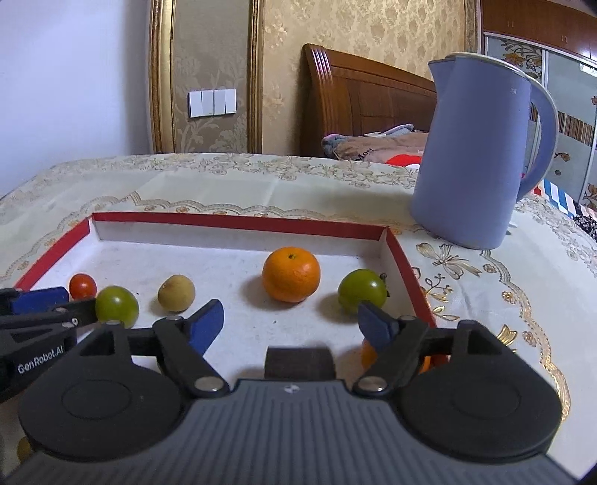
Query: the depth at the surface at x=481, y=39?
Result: About 2130 millimetres from the camera.
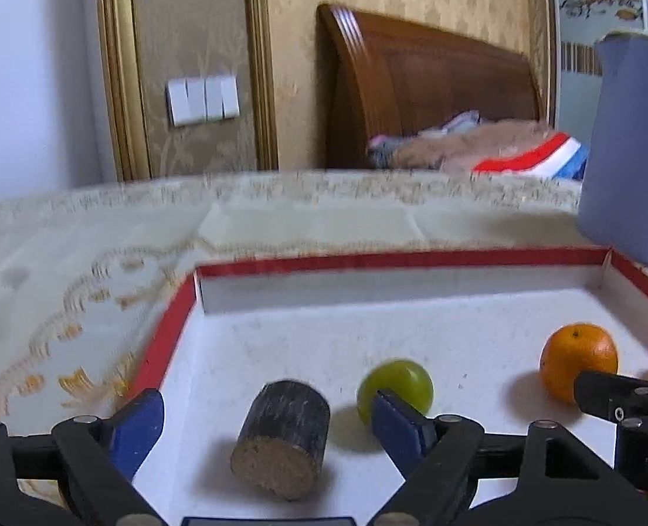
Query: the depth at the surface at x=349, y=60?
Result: About 1113 millimetres from the camera.
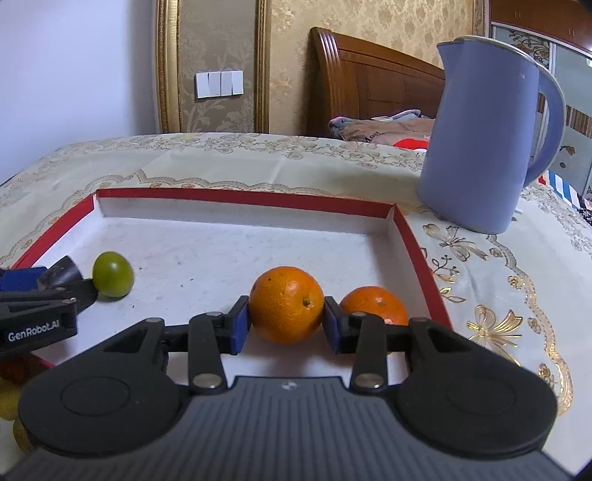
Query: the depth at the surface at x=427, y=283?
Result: About 165 millimetres from the camera.
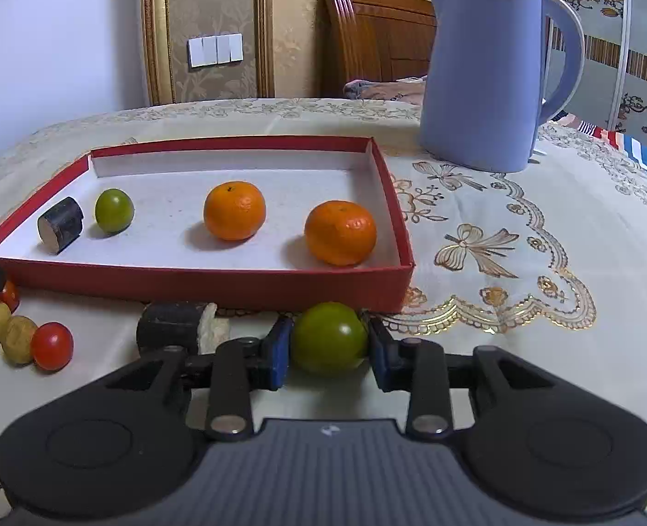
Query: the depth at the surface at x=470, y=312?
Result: About 182 millimetres from the camera.
